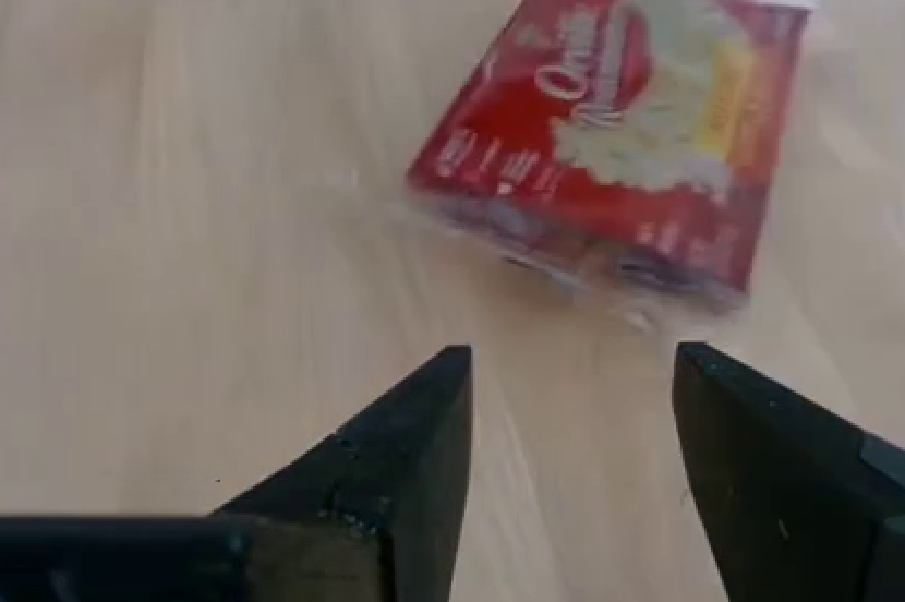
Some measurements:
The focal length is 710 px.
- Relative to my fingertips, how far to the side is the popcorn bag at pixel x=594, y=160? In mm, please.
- Right by 17 mm
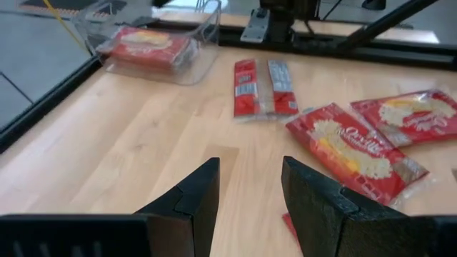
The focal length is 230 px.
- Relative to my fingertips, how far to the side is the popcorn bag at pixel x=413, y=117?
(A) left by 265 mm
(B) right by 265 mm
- B
